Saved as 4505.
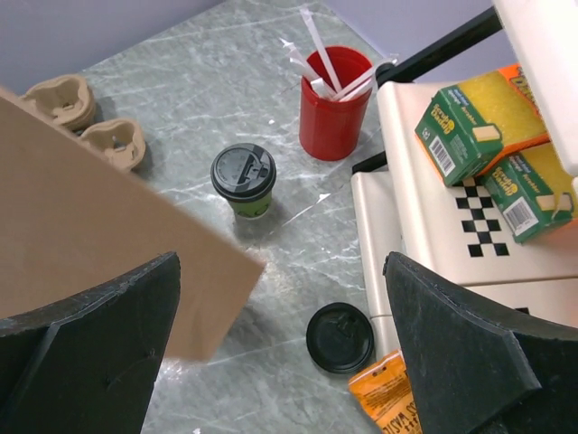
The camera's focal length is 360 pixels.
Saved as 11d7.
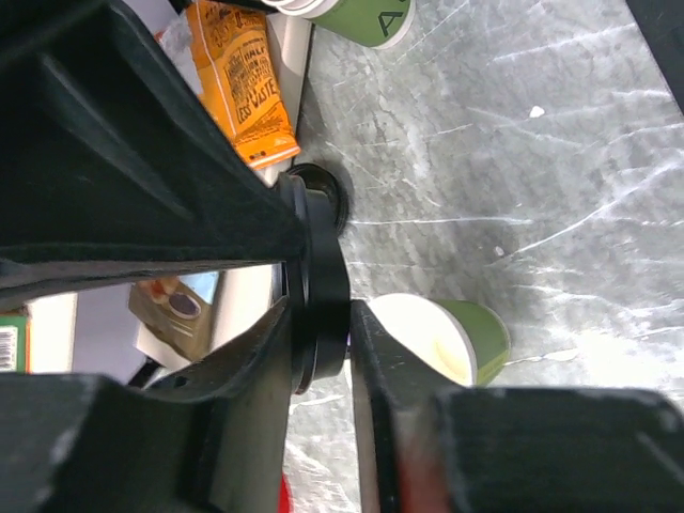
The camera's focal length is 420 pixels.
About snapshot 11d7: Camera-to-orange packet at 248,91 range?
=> 0.433 metres.
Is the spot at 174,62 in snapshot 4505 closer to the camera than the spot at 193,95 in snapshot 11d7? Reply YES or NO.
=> NO.
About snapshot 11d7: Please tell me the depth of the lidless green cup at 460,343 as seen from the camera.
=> 0.237 metres.
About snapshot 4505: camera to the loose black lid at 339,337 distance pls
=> 0.495 metres.
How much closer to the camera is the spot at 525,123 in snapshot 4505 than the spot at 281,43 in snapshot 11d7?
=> 0.142 metres.
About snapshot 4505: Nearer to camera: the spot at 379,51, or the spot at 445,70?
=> The spot at 445,70.
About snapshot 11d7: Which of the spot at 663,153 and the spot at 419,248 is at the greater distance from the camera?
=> The spot at 419,248.
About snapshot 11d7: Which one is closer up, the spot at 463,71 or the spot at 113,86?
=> The spot at 113,86.
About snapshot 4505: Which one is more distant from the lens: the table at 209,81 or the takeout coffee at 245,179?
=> The table.
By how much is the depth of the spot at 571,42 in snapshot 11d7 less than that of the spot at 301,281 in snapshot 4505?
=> 0.249 metres.
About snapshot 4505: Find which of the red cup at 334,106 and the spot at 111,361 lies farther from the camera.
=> The red cup at 334,106.
